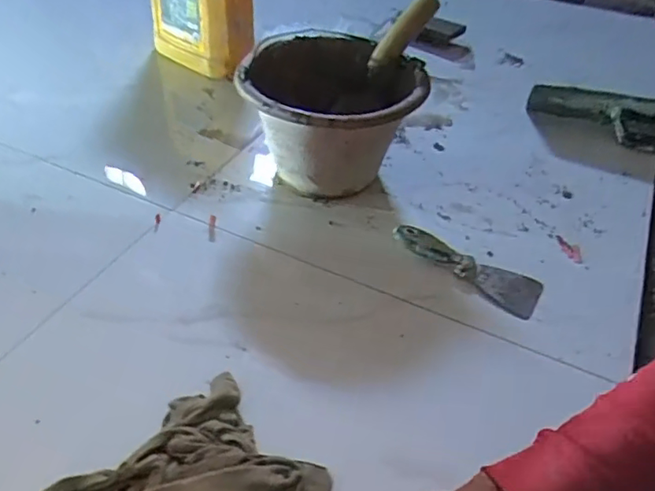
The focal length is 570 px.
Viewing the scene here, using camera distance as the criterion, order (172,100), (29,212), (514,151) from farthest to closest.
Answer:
(172,100)
(514,151)
(29,212)

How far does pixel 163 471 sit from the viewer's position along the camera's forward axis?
46.2 cm

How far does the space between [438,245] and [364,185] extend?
0.152 metres

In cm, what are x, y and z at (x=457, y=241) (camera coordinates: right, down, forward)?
(17.2, -0.5, 77.0)

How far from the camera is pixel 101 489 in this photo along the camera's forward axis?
47.0cm

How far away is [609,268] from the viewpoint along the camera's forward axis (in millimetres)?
759

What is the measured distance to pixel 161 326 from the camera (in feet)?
2.118

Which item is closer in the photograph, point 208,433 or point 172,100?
point 208,433

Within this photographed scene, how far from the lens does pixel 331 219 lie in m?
0.791

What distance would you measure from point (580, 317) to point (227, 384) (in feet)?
1.408

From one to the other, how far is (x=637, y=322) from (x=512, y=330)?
0.157 meters

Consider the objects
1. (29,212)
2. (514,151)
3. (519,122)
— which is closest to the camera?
(29,212)

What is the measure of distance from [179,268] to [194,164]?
251mm

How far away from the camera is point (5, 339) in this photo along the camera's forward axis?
613 millimetres

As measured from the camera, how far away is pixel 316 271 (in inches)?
28.45

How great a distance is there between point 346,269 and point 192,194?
265 mm

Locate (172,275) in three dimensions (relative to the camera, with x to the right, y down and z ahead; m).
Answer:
(-0.189, 0.037, 0.689)

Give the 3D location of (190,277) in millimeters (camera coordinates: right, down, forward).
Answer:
(-168, 39, 689)

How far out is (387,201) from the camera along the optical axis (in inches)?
32.46

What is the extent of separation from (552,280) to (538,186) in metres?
0.203

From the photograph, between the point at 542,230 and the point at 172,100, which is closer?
the point at 542,230

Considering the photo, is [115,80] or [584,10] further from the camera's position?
[584,10]

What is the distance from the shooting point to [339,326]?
661 mm
